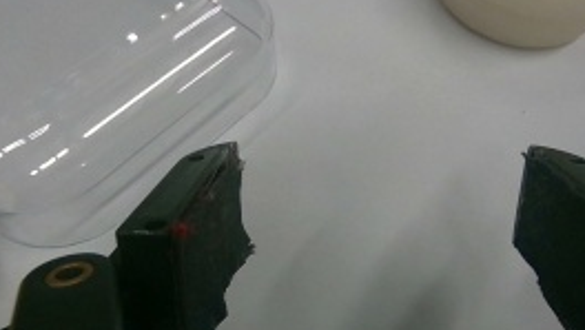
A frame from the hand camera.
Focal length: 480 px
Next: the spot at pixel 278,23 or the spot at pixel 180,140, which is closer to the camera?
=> spot at pixel 180,140
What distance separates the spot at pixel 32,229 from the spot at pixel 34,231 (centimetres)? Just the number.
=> 0.1
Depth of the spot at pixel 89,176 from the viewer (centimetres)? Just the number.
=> 14.1
